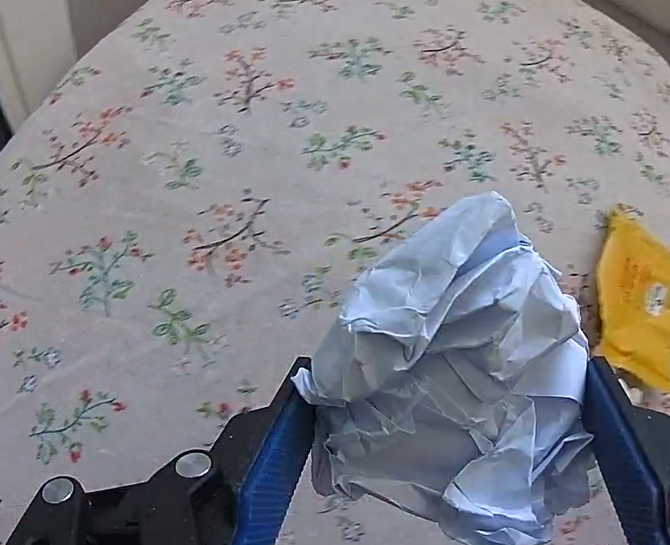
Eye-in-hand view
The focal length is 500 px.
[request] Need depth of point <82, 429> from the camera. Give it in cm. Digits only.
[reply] 20.9
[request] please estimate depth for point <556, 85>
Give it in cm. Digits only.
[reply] 35.4
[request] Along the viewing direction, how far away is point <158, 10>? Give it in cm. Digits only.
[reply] 32.8
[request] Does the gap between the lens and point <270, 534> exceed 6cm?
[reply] yes
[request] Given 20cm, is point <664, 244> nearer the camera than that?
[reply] no
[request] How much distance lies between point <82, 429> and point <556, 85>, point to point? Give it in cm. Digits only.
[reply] 40.3
